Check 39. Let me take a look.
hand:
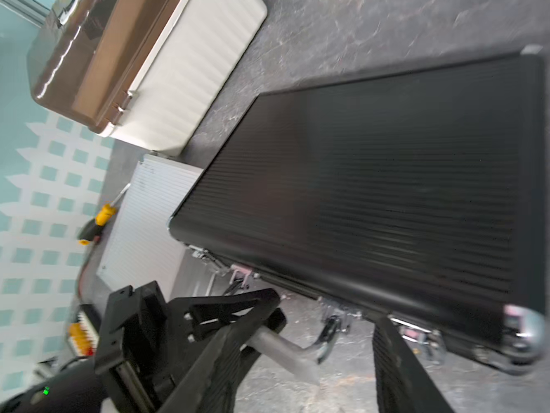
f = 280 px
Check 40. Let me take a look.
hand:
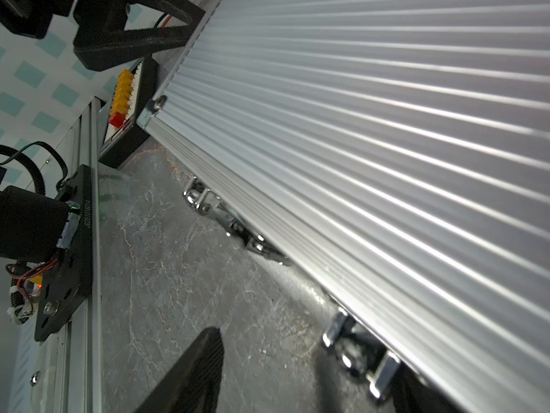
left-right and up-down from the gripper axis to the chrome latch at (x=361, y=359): Right by 0.9 inches; down by 0.5 inches
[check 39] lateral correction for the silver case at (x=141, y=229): Left by 9.8 inches
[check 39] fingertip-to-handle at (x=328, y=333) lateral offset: Right by 0.6 inches
